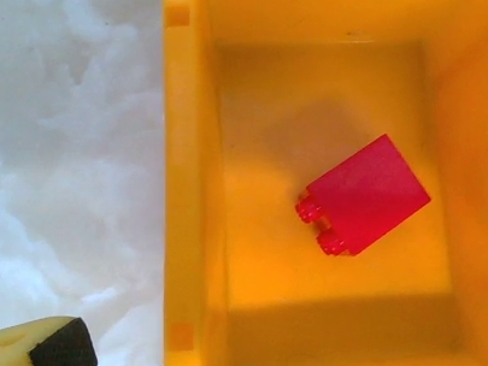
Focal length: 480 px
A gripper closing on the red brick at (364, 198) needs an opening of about 4.3 cm.
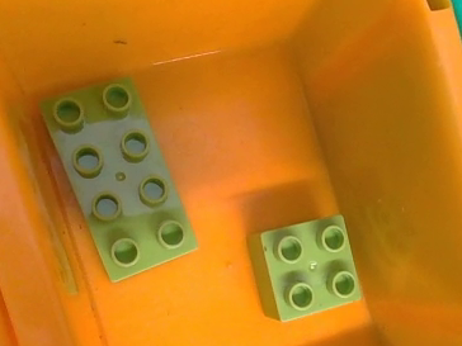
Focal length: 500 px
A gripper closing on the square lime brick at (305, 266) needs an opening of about 3.1 cm.
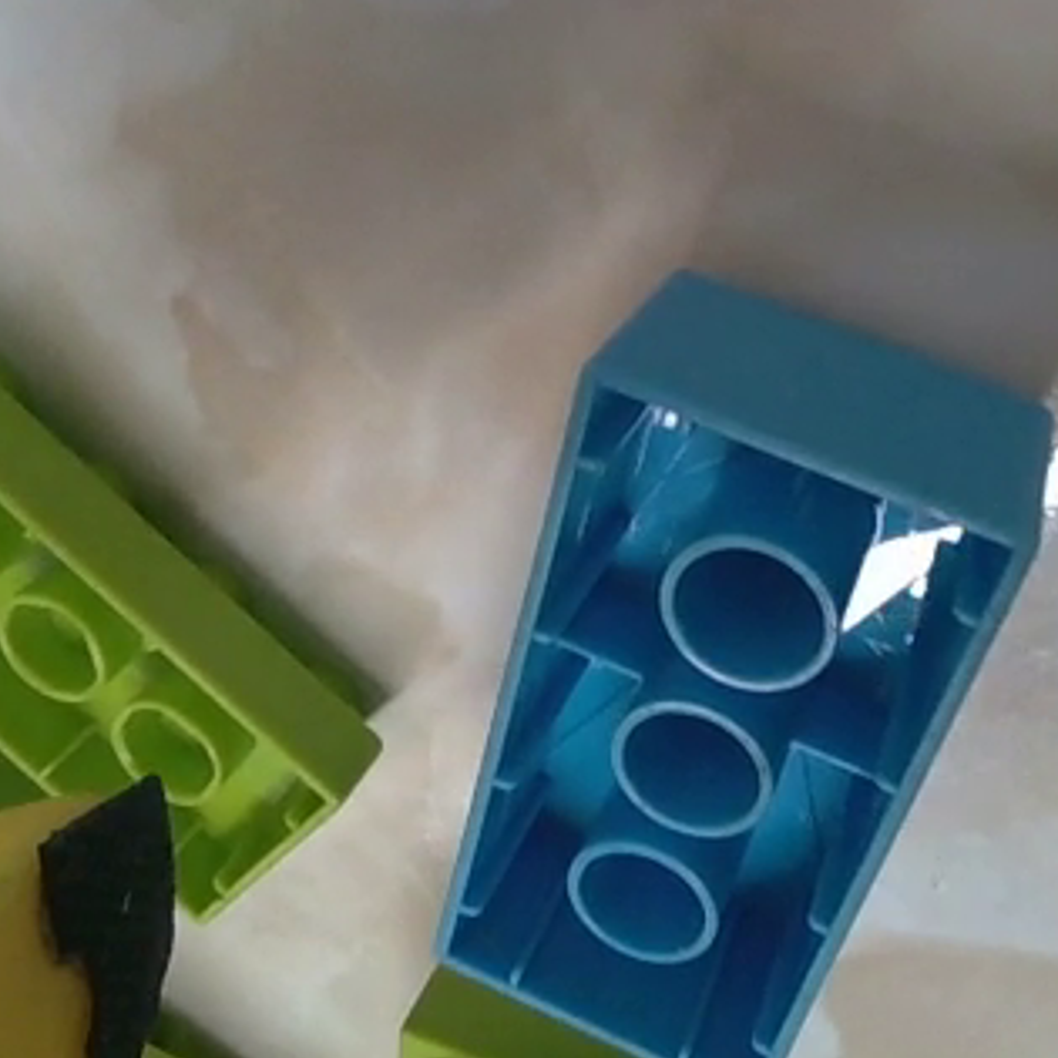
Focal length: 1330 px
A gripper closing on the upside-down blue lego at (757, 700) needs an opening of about 3.2 cm.
